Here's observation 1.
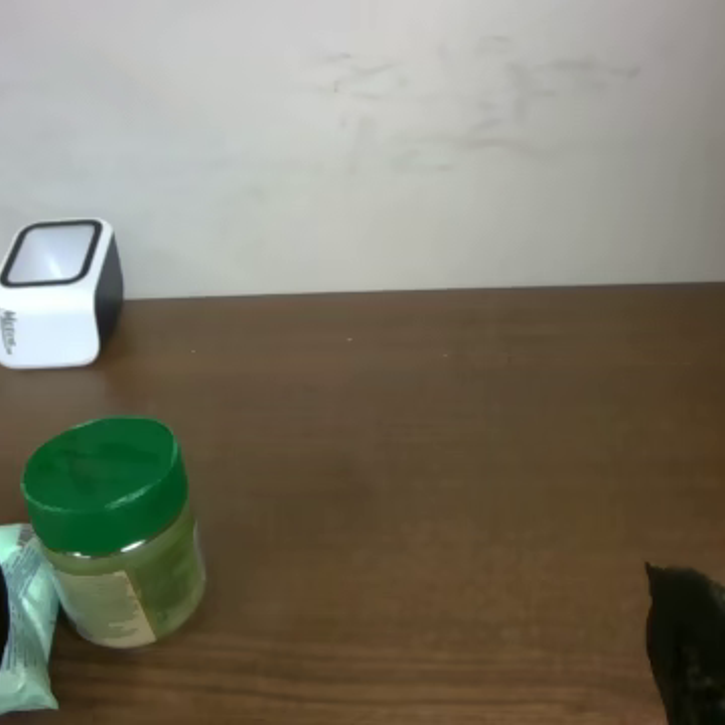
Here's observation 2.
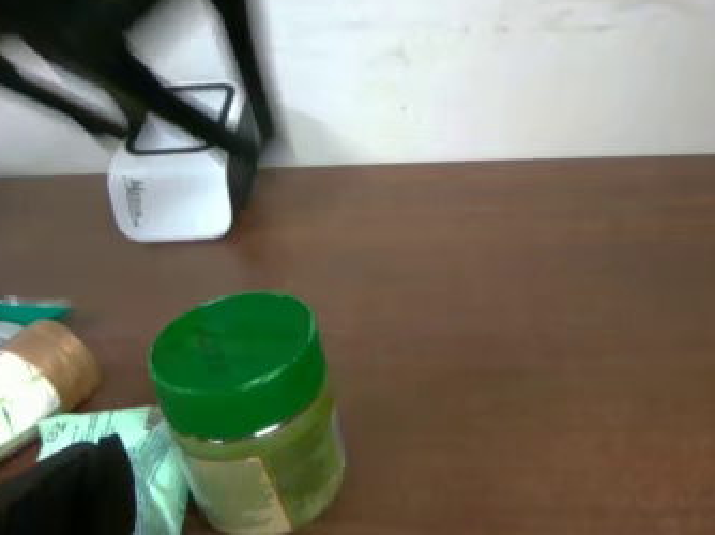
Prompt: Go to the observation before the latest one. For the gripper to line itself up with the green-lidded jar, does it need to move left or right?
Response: Left

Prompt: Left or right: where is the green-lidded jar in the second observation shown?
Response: Left

